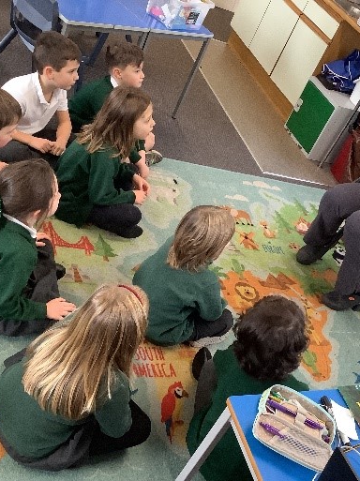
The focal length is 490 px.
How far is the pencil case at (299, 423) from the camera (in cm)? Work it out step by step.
Edge pixels: (257, 406), (331, 445)
Physical span across the line of sight: about 21.6 cm
Apparent span = sqrt((331 - 257)^2 + (445 - 406)^2) = 84 px
Depth = focal length * physical span / apparent span = 490 * 21.6 / 84 = 126.0 cm
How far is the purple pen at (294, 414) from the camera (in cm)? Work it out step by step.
Edge pixels: (267, 401), (325, 424)
Physical span across the line of sight: about 16.6 cm
Apparent span = sqrt((325 - 267)^2 + (424 - 401)^2) = 62 px
Depth = focal length * physical span / apparent span = 490 * 16.6 / 62 = 131.2 cm
